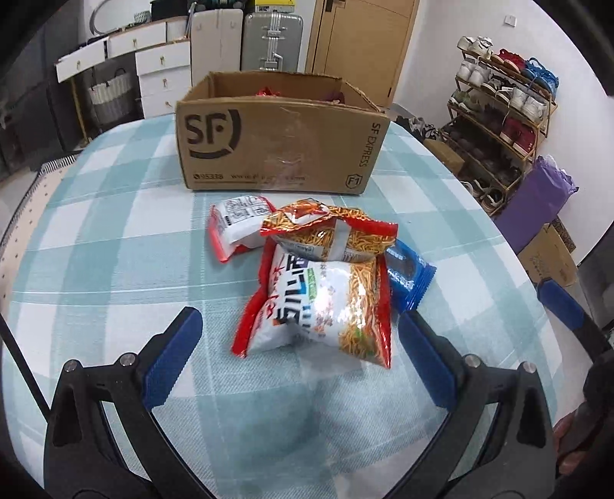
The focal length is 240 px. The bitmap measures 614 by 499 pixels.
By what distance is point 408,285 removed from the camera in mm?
197

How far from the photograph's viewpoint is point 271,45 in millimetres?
1201

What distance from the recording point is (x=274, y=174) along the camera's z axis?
0.279 m

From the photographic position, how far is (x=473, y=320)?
209 mm

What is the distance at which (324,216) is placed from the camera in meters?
0.167

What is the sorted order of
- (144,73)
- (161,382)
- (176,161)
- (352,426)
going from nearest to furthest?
1. (161,382)
2. (352,426)
3. (176,161)
4. (144,73)

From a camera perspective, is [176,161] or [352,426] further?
[176,161]

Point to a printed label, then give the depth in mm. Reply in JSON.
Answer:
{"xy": [238, 226], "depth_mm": 210}

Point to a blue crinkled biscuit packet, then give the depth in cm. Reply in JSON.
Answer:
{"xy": [408, 275], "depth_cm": 20.5}

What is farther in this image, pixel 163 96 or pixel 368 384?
pixel 163 96

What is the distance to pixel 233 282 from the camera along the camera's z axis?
0.687 ft

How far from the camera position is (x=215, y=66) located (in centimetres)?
125.1

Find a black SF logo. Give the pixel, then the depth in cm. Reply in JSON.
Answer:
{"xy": [236, 132], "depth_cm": 22.9}

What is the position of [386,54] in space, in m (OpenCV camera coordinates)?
(0.988, -2.151, 1.925)

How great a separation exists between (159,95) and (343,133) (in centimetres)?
180.9

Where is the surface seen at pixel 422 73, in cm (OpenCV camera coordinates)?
(139.9, -193.6, 191.7)

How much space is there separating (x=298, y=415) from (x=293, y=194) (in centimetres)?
25.4

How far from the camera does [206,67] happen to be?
1237 mm

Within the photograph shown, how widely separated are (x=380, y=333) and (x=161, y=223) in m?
0.247

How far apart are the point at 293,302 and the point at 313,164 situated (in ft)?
0.595
